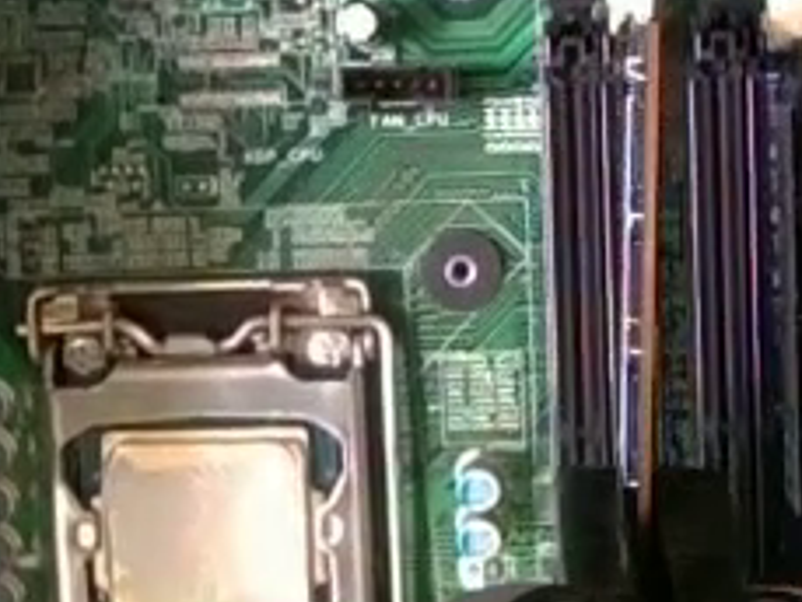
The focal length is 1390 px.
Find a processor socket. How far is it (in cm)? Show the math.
Position in the image: (225, 418)
Edges: (58, 497), (382, 462)
Size in the image = √((382 - 58)² + (497 - 462)²) = 326 px
Real size ≈ 4.8 cm
Depth = focal length · real size / size in the image = 1390 · 4.8 / 326 = 20.5 cm
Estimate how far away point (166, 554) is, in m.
0.201
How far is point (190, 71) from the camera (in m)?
0.202
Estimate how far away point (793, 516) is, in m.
0.189
